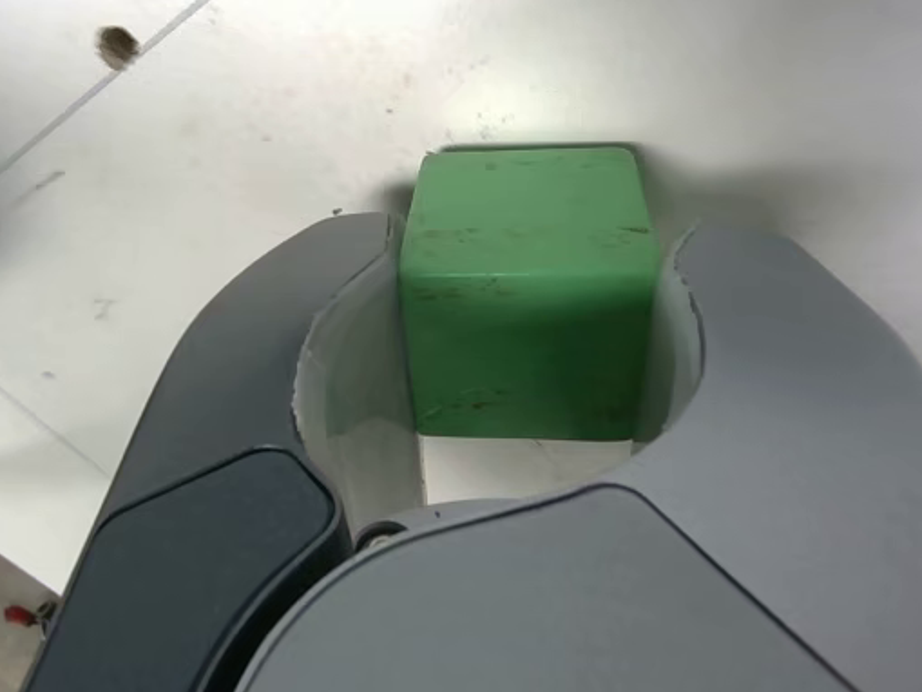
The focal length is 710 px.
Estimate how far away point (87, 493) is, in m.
0.267
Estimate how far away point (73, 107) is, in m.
0.160
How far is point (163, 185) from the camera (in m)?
0.168
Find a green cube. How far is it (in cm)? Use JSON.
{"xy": [531, 245], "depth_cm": 11.2}
